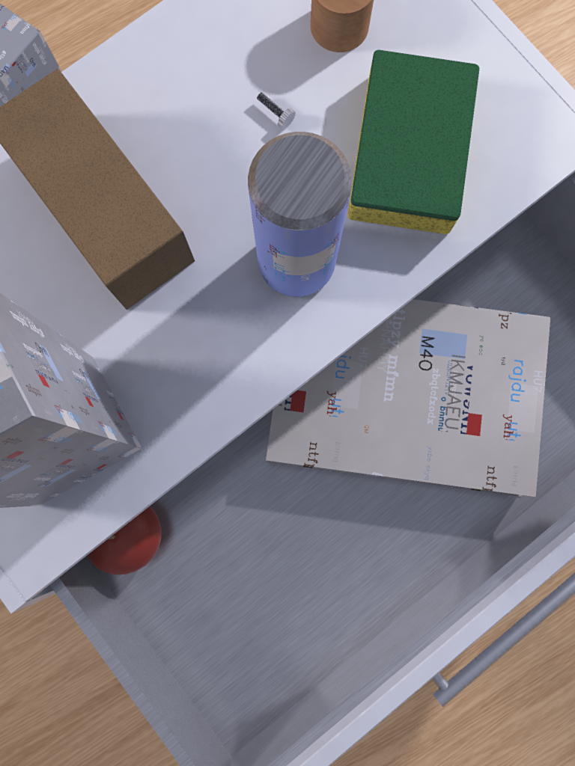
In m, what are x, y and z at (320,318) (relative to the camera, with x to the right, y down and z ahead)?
(0.022, -0.044, 0.488)

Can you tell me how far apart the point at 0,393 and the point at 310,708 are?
14.30 inches

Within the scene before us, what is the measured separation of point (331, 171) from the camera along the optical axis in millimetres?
362

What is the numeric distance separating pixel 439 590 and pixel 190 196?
0.349 metres

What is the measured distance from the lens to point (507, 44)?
0.519 meters

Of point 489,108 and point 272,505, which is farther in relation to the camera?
point 272,505

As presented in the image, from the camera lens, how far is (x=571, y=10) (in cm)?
93.0

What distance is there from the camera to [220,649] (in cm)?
56.8

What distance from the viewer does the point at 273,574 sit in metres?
0.577

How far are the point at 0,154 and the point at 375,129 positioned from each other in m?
0.262

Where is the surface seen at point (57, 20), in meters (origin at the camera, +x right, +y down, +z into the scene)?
(-0.297, -0.468, 0.928)

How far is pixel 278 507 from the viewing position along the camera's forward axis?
0.585 metres

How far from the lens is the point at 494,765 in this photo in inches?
31.21

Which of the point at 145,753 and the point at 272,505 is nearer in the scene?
the point at 272,505

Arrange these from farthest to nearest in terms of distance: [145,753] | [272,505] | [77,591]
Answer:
[145,753]
[272,505]
[77,591]

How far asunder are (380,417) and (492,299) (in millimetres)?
149

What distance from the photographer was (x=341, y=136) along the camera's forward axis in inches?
20.01
